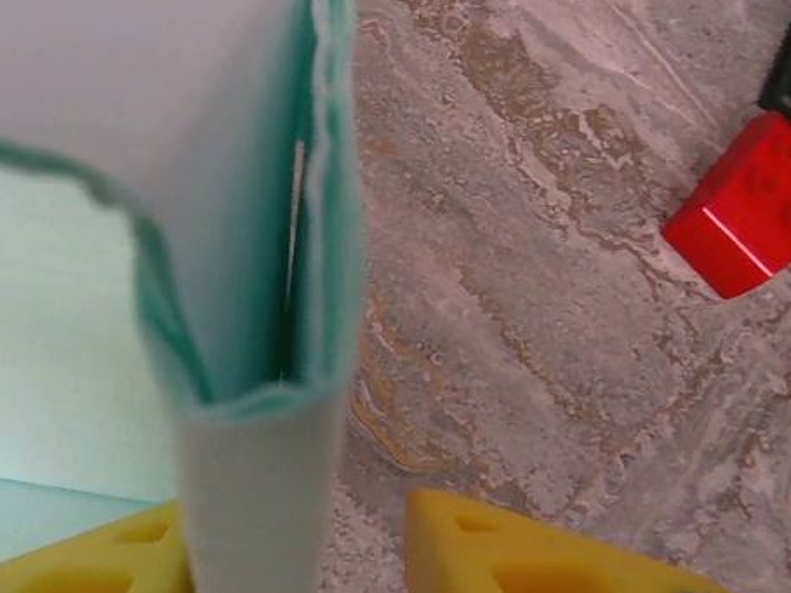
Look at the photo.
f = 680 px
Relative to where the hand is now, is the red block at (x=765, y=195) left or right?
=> right
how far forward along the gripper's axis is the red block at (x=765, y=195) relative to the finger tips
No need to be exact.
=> 13 cm
